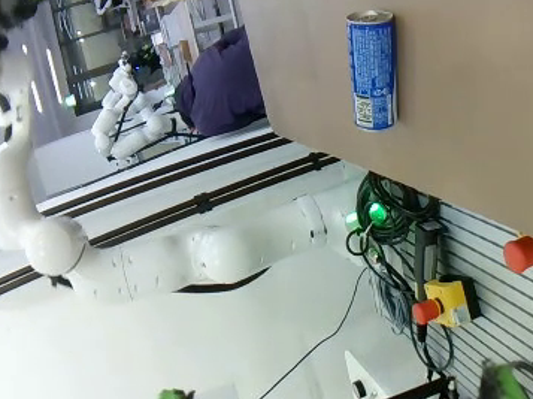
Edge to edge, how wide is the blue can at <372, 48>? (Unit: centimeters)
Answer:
4.9 cm
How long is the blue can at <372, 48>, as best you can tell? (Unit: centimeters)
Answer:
14.2 cm
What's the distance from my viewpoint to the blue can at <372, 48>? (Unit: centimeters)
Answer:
56.2 cm
